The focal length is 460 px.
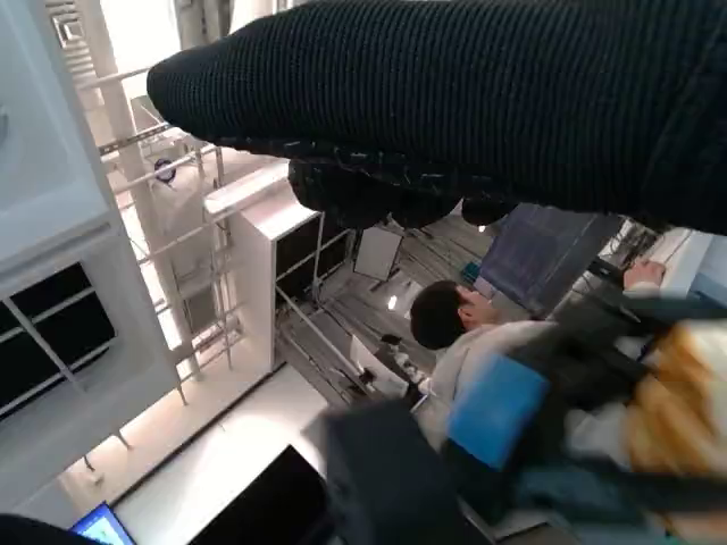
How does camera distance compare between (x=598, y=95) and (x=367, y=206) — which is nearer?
(x=598, y=95)

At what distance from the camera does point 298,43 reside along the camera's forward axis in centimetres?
6.5

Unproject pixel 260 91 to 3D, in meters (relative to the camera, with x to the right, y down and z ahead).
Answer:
(-0.015, -0.027, 0.069)

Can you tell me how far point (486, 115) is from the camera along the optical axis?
5.6cm

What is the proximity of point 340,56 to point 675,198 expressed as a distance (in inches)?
1.76

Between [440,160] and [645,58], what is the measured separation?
2.5 centimetres

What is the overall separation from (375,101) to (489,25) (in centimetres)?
1.6

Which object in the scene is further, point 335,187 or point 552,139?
point 335,187

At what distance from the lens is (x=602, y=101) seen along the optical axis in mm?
50

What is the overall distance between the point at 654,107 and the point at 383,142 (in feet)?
0.105

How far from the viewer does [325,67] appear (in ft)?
0.207

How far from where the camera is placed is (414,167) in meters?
0.065

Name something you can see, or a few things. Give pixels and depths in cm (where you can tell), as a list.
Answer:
- person (477, 341)
- glove (454, 102): 5.7 cm

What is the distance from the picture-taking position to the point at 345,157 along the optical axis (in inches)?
2.74

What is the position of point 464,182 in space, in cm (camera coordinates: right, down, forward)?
(1.4, -1.2, 6.3)

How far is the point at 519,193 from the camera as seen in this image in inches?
2.38

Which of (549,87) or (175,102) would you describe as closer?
(549,87)

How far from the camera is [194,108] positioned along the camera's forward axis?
7.5 centimetres
